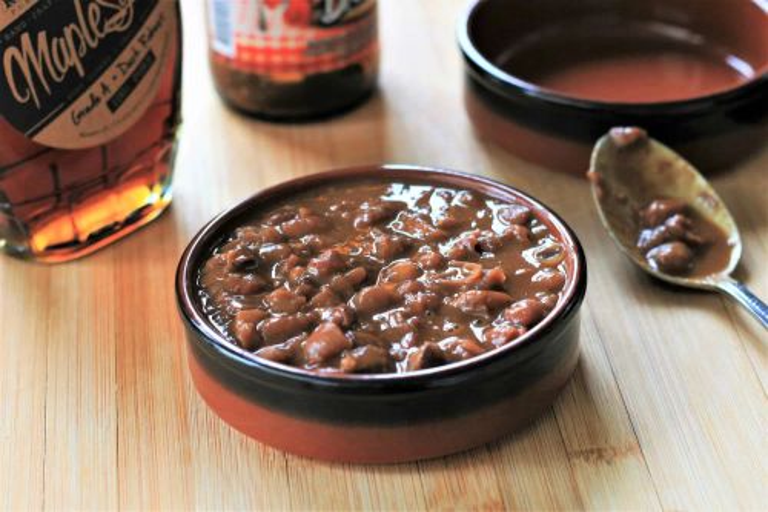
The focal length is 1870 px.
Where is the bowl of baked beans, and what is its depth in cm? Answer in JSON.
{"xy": [383, 311], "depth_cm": 62.8}
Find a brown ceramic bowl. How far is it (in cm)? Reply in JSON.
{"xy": [383, 397], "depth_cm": 59.0}
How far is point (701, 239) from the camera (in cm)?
71.1
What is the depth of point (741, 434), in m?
0.629
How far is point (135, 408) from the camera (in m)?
0.651
